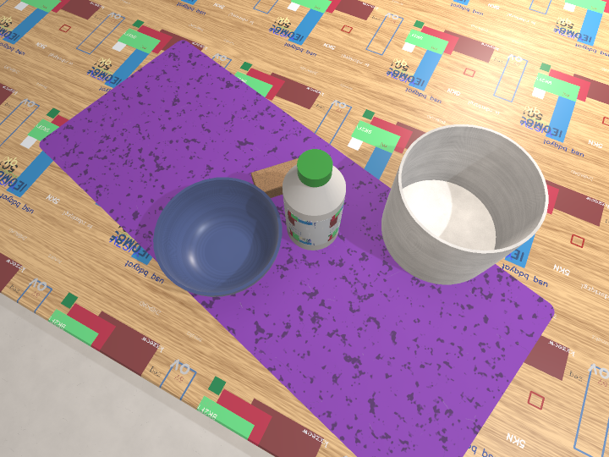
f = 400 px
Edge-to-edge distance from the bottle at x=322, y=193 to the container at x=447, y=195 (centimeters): 5 cm
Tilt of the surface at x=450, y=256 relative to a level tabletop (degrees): 90 degrees
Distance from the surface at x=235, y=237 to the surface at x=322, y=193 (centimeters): 14 cm
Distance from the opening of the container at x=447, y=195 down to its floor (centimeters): 10 cm
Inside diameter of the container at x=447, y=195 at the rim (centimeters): 13 cm
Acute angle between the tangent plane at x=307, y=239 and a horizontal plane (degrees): 90 degrees
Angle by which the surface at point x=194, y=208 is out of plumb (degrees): 29 degrees
